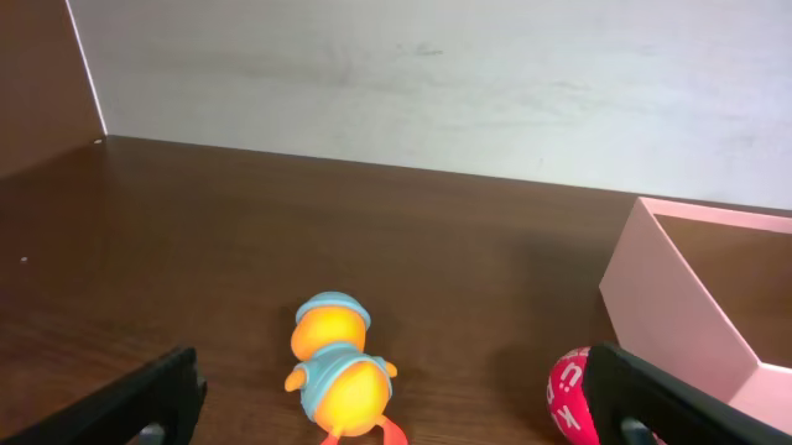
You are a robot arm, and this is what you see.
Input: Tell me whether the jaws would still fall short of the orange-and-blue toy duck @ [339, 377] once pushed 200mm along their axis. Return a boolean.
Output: False
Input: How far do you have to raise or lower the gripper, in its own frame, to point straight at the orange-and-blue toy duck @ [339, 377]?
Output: Down: 118mm
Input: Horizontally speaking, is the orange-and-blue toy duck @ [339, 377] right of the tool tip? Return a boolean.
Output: False
